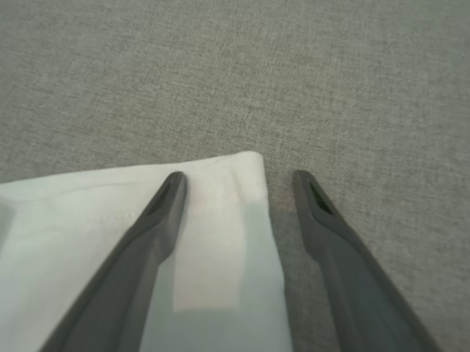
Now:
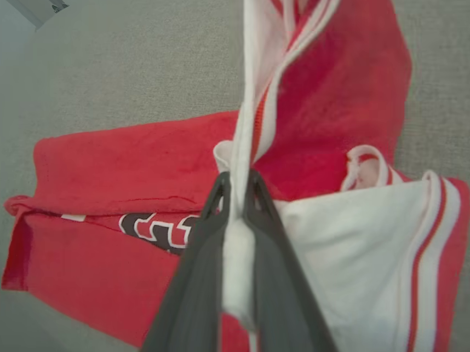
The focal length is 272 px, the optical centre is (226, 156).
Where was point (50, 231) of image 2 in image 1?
out of view
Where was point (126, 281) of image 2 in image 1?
out of view
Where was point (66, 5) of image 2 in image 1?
out of view
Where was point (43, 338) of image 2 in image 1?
out of view
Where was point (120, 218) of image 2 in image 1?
out of view
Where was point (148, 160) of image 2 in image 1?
out of view
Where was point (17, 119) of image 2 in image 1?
out of view
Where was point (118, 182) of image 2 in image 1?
out of view
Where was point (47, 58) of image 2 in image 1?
out of view
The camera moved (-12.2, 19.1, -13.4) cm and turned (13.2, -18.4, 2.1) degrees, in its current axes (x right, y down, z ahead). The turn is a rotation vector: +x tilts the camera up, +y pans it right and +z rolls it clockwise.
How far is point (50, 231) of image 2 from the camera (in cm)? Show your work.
In image 1: out of view, so can't triangulate
Depth ≈ 23.0 cm
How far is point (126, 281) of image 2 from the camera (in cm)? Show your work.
In image 1: out of view, so can't triangulate
Depth ≈ 18.9 cm
